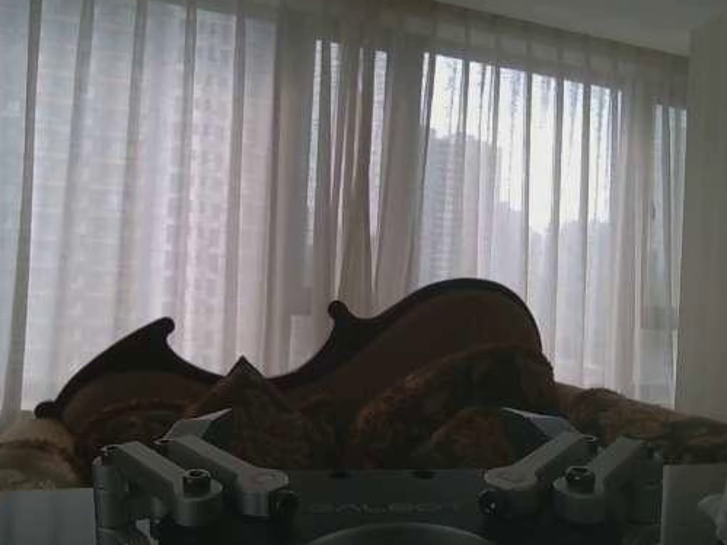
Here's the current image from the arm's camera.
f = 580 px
the point at (436, 219) depth (feet) ... 9
nearest to cam (the point at (267, 459)|the point at (584, 191)) ... point at (267, 459)
3D dist the point at (267, 459) to the point at (584, 191) (feet) ... 7
distance from camera to the point at (313, 332) (feet) ... 8
